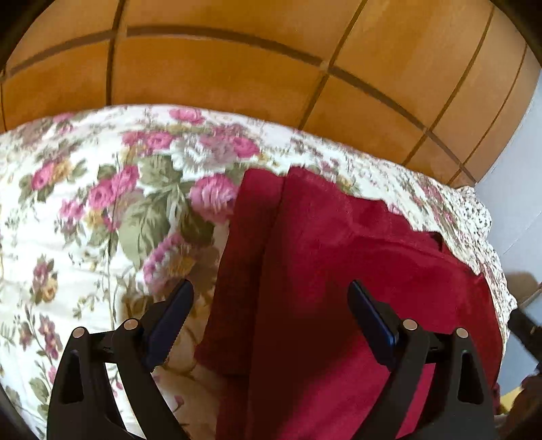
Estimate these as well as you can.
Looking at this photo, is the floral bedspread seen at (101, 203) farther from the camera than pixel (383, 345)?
yes

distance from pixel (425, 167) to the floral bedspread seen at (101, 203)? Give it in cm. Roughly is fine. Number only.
86

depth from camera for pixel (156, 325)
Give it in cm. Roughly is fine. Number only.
7

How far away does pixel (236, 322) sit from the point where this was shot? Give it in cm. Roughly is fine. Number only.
12

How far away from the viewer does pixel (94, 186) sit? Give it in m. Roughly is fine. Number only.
0.14

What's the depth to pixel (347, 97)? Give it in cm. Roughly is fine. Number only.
37

